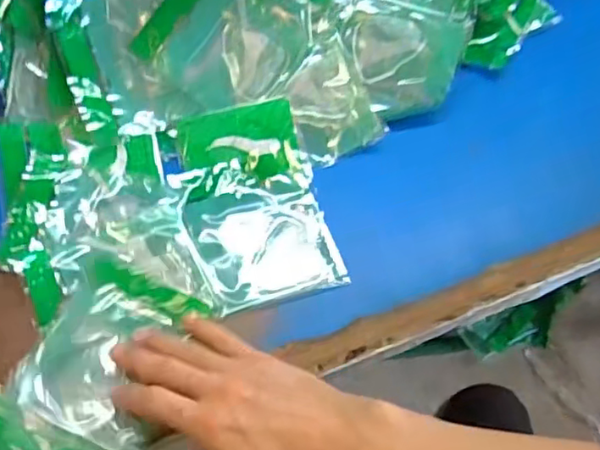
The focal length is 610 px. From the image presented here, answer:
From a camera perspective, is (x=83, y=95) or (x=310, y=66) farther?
(x=310, y=66)

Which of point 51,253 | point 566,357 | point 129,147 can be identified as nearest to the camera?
point 51,253

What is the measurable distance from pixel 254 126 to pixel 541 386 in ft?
2.977

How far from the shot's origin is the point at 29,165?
1.621 ft

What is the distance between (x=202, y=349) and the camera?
1.353ft

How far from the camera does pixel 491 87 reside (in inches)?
23.24

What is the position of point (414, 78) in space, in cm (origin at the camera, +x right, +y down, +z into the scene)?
(9.9, -12.8, 55.4)

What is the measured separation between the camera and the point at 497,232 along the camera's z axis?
0.507 metres

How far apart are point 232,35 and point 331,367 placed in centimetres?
30.1

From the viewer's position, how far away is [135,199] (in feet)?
1.634

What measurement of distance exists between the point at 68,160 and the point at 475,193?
343mm

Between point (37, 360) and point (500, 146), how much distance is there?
1.367 feet

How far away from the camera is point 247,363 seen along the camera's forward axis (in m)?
0.403

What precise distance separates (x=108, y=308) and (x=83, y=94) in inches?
7.31

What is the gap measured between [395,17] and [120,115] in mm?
256

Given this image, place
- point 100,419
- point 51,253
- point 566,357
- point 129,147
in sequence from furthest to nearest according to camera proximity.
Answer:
point 566,357 → point 129,147 → point 51,253 → point 100,419

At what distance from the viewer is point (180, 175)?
20.24 inches

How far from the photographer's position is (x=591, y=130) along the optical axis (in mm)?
566

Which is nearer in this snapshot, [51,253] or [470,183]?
[51,253]

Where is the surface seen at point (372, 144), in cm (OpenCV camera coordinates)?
(6.1, -7.0, 54.5)

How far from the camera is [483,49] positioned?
625mm

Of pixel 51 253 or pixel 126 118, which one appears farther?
pixel 126 118

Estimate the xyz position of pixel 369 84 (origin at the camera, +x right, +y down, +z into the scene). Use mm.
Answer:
(60, -125, 558)
